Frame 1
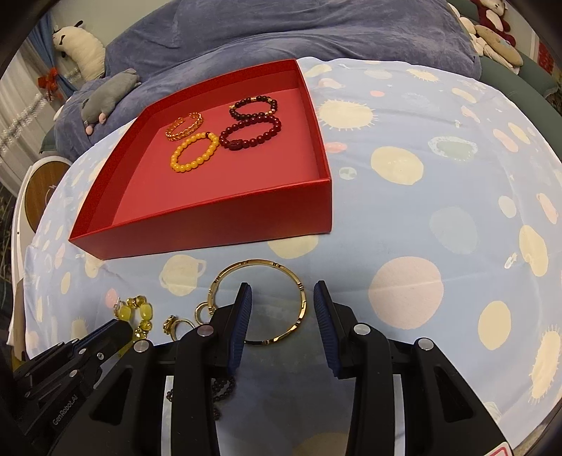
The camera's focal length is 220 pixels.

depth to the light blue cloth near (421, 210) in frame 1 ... 13.3 cm.
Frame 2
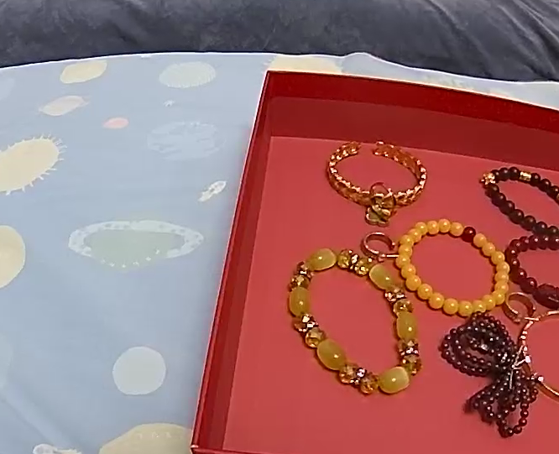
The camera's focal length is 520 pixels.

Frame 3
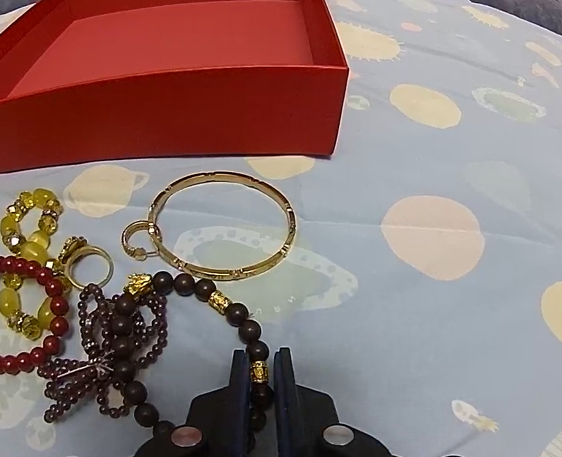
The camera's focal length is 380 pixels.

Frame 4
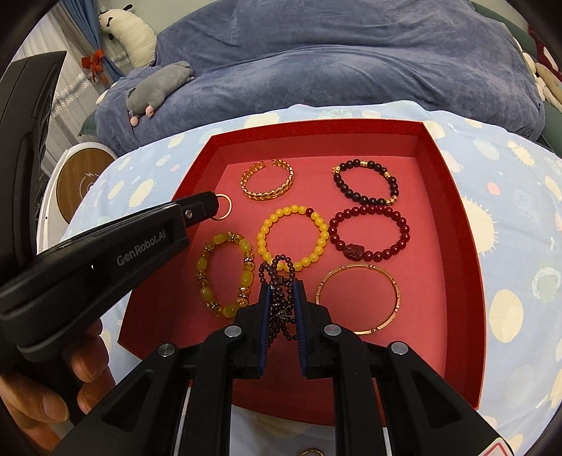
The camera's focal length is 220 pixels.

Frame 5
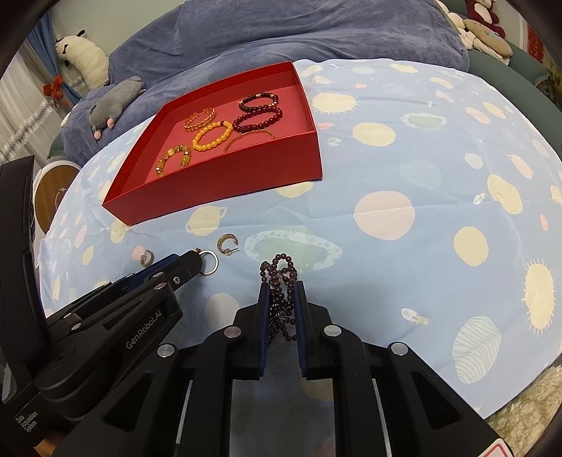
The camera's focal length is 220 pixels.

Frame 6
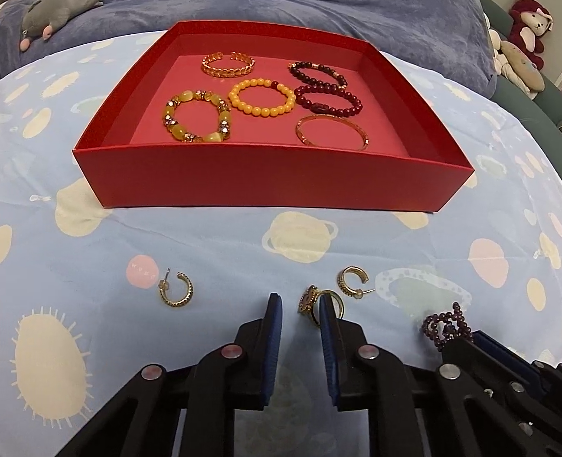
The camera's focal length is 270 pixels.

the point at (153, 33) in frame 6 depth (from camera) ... 31.9 cm.
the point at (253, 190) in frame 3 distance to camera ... 16.9 cm.
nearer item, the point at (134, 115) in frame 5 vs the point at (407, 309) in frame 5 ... The point at (407, 309) in frame 5.
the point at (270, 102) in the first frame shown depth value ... 23.4 cm.
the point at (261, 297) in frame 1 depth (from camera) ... 12.9 cm.
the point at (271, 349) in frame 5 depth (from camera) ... 12.6 cm.
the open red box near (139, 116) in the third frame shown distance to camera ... 15.8 cm.
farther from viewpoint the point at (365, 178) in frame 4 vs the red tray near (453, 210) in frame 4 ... The point at (365, 178) in frame 4.
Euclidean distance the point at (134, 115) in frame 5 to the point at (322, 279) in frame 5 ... 114.5 cm.
